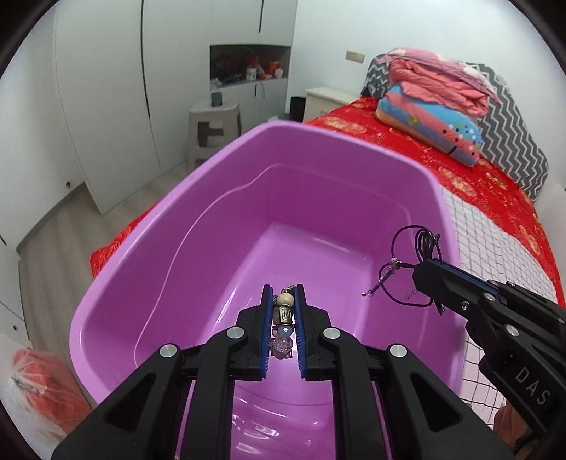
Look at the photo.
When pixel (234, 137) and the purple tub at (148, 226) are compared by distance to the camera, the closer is the purple tub at (148, 226).
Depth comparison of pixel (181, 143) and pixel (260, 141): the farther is pixel (181, 143).
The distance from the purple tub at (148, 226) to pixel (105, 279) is 0.053 meters.
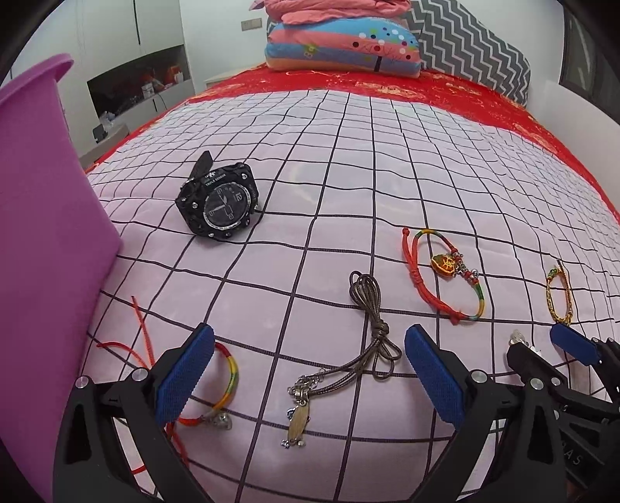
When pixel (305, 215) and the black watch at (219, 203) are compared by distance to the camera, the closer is the black watch at (219, 203).
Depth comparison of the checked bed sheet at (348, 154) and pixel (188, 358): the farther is the checked bed sheet at (348, 154).
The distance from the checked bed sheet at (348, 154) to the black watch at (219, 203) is 0.158 meters.
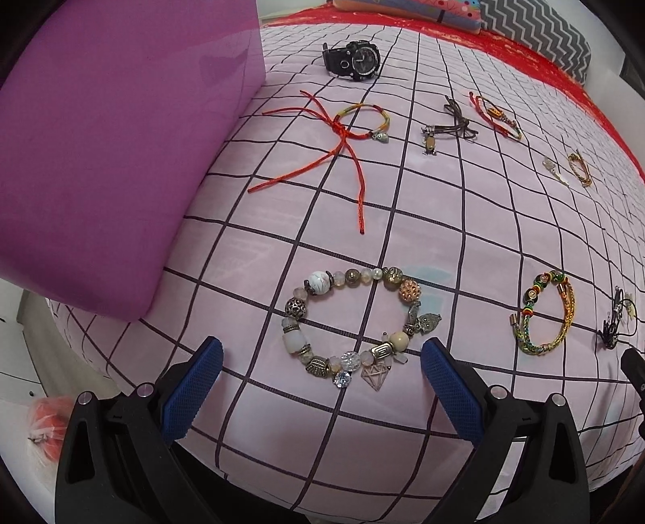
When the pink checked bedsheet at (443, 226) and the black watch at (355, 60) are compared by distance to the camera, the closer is the pink checked bedsheet.
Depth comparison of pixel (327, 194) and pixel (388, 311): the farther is pixel (327, 194).
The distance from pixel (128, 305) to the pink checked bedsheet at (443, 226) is 0.191 meters.
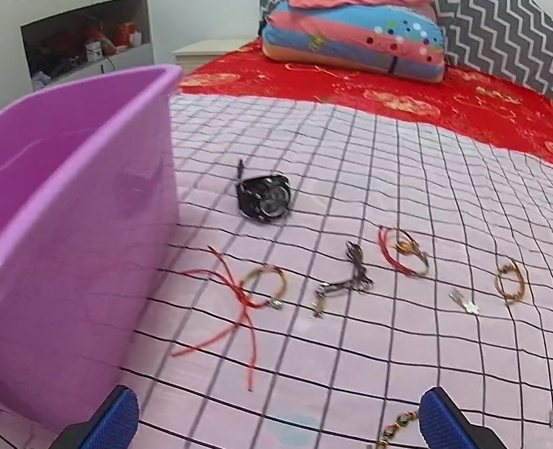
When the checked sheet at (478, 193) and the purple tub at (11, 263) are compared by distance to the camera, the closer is the purple tub.
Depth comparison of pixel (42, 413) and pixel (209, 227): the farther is pixel (209, 227).
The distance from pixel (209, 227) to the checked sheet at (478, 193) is 0.436 meters.
